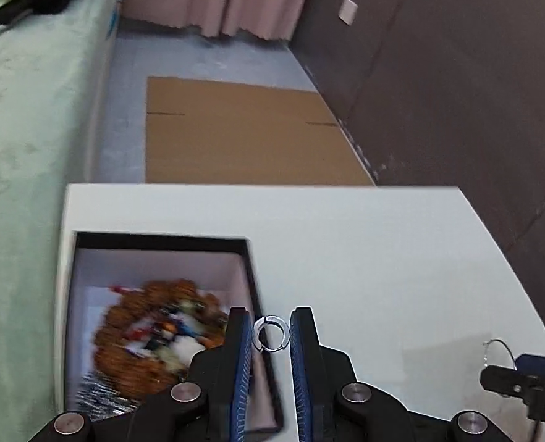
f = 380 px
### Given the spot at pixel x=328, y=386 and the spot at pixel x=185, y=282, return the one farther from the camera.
spot at pixel x=185, y=282

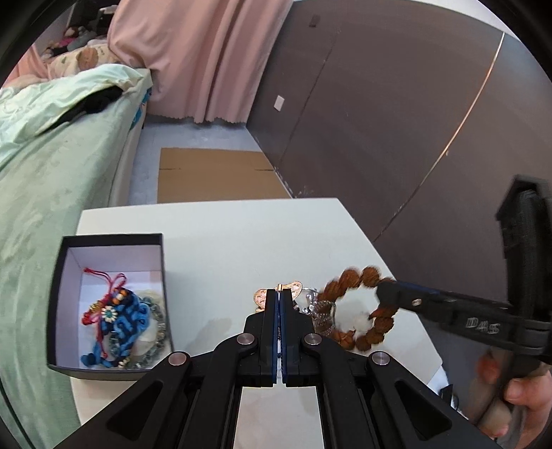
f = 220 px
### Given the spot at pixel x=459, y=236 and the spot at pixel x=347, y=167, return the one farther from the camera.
spot at pixel x=347, y=167

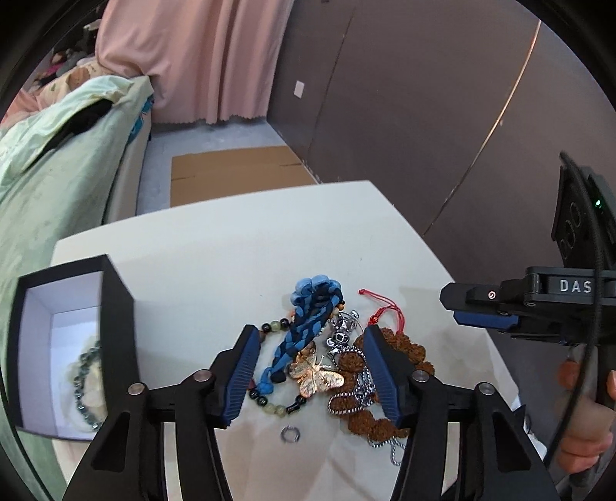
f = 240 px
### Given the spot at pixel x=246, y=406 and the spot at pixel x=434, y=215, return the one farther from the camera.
spot at pixel x=434, y=215

